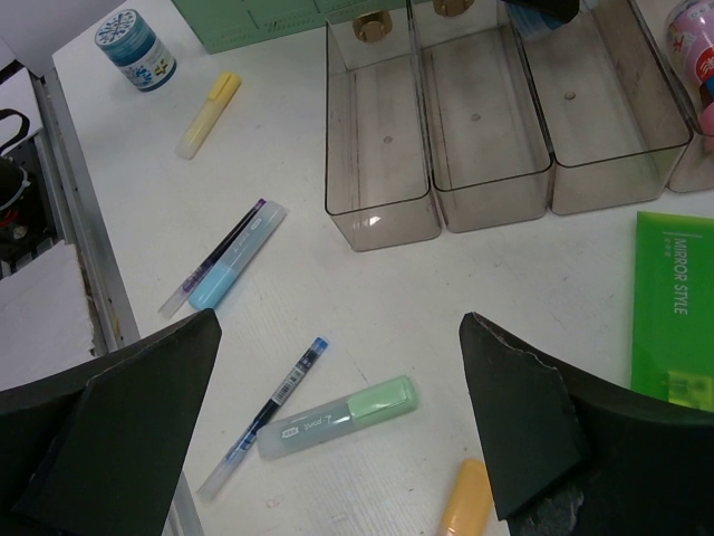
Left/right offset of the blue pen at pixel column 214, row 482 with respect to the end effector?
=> Left: 0.099 metres.
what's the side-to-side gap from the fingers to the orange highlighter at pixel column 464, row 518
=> Right: 0.068 metres.
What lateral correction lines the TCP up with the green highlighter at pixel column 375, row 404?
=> Right: 0.018 metres.
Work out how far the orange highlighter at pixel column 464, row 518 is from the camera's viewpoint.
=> 0.249 metres.
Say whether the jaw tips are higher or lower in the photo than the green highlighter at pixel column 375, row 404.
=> Higher.
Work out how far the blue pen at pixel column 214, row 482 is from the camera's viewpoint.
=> 0.319 metres.
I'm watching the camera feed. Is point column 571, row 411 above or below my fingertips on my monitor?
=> Below.
